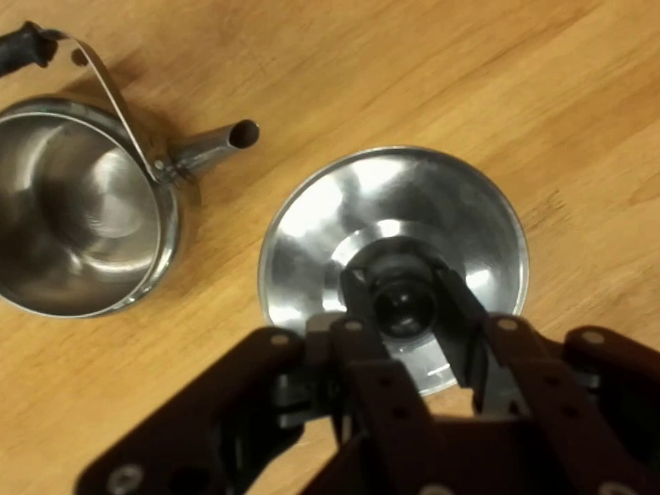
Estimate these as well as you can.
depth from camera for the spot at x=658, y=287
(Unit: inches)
approximately 13.3 inches
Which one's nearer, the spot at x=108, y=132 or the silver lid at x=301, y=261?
the silver lid at x=301, y=261
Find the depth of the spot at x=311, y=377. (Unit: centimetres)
approximately 11.6 centimetres
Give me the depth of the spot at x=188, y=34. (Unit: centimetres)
approximately 27.9 centimetres
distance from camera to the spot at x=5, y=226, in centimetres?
approximately 26.2 centimetres
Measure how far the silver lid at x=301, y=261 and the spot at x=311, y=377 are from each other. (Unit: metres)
approximately 0.068 metres
